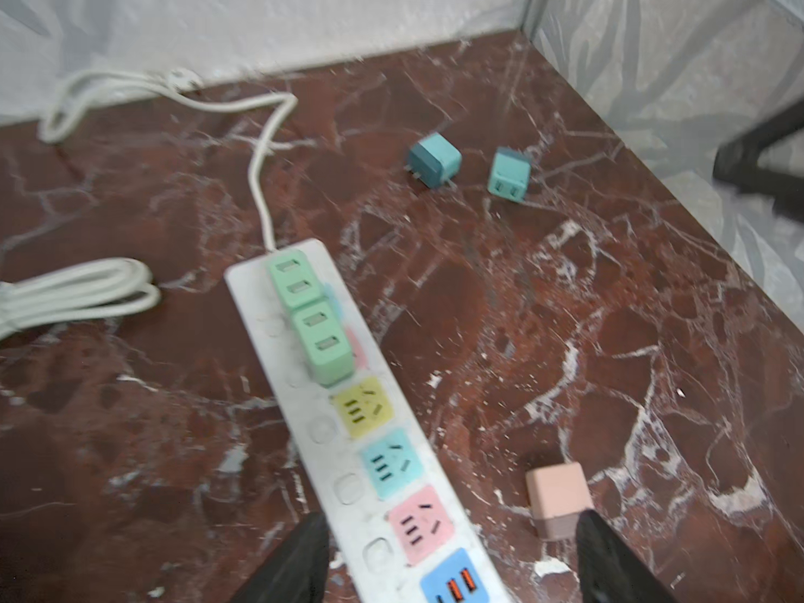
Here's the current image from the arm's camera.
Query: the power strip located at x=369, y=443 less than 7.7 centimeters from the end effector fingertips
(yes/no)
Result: no
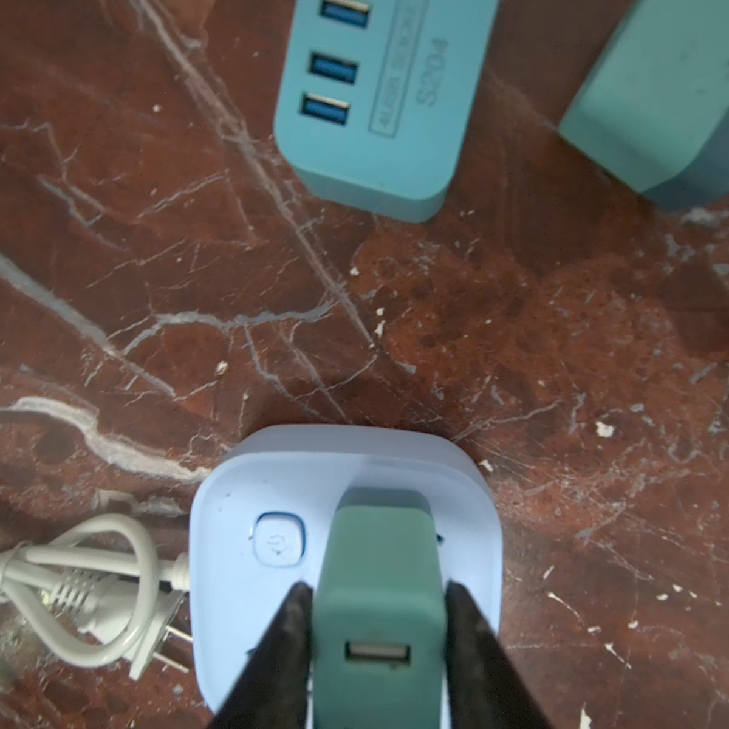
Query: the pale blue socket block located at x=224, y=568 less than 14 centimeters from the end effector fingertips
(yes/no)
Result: yes
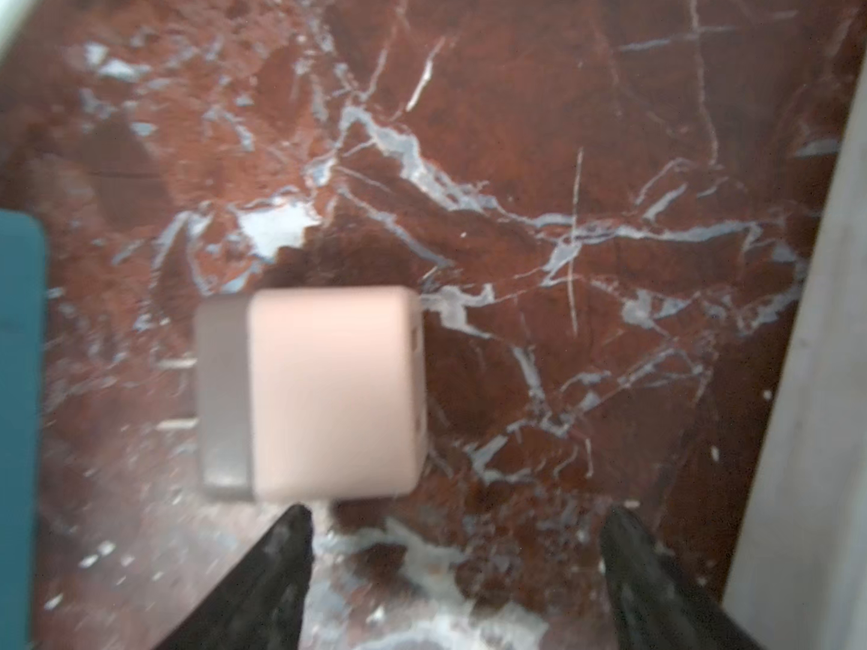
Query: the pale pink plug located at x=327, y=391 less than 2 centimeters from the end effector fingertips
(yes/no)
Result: no
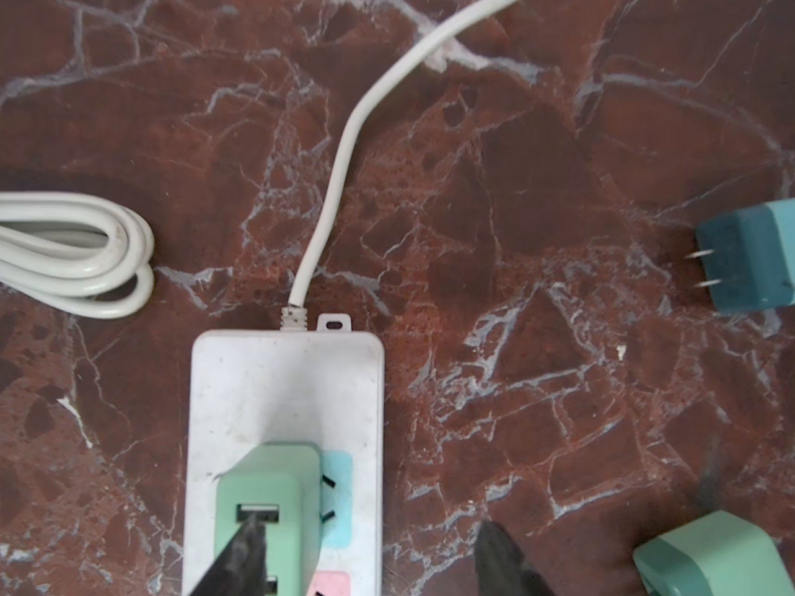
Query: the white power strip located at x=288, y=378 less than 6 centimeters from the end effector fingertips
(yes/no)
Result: no
